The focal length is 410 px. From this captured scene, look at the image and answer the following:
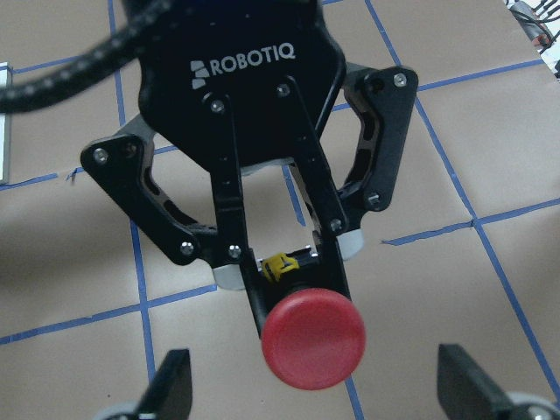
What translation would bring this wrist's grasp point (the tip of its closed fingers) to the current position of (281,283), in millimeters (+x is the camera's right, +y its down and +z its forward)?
(-12, -25, 20)

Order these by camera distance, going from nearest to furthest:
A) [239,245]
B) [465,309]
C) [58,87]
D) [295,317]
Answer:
[58,87], [295,317], [239,245], [465,309]

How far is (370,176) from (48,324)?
0.543 meters

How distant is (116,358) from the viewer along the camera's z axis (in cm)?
52.8

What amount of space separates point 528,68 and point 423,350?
1.664ft

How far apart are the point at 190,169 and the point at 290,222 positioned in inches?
7.12

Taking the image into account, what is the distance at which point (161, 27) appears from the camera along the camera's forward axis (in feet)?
0.441

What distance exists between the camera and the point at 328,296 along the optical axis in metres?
0.149

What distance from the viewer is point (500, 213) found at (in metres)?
0.582

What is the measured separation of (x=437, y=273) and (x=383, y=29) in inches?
17.75

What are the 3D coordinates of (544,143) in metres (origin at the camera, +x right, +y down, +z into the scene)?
(0.404, -0.103, 0.623)

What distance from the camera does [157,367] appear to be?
521 mm

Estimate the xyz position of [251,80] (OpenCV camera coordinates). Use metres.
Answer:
(-0.012, -0.050, 0.156)

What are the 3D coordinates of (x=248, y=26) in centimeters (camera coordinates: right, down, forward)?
(-1.2, -6.7, 14.9)

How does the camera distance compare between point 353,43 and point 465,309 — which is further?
point 353,43

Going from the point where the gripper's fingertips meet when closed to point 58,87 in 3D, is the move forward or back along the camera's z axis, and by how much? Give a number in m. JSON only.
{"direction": "back", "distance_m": 0.041}

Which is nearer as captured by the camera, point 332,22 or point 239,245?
point 239,245

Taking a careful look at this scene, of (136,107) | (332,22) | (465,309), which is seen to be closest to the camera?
(465,309)

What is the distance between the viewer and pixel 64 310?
556mm

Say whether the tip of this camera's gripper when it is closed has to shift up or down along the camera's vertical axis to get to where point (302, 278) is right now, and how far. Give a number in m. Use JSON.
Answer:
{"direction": "up", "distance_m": 0.027}

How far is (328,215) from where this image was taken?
0.172 m

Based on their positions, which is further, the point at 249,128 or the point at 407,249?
the point at 407,249

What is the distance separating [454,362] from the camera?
0.431ft

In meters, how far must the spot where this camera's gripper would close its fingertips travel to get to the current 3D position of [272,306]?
0.029

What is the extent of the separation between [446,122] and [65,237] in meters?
0.611

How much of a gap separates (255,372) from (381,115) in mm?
430

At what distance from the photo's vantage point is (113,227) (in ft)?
1.978
